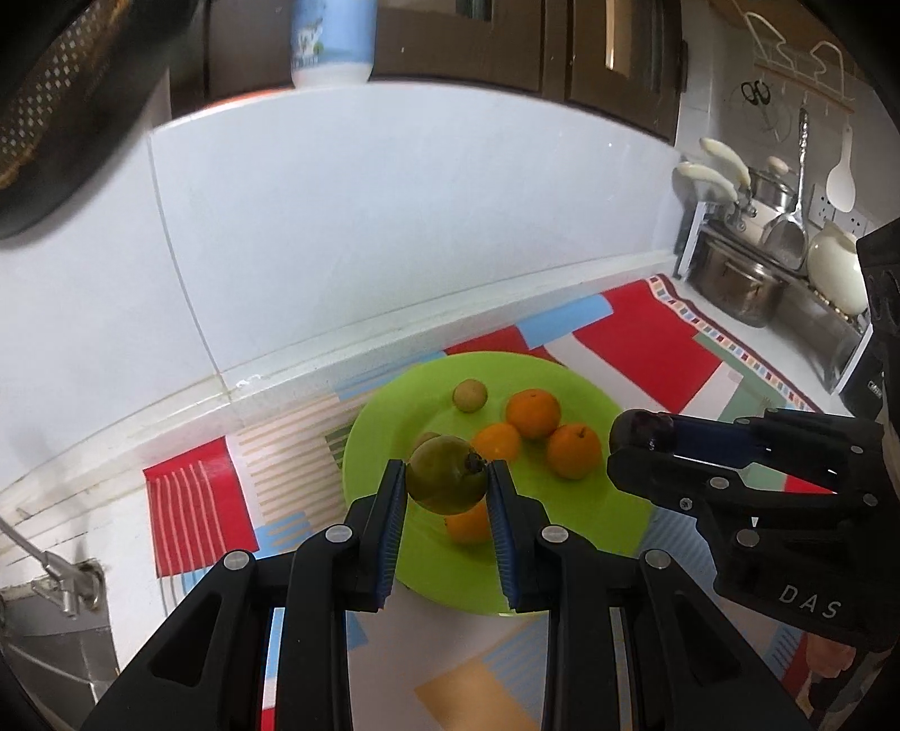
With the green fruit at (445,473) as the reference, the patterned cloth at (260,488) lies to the left in the picture.
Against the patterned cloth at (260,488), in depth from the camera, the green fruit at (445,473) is closer.
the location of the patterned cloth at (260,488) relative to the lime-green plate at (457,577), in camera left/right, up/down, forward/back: 141mm left, 32mm up and 46mm forward
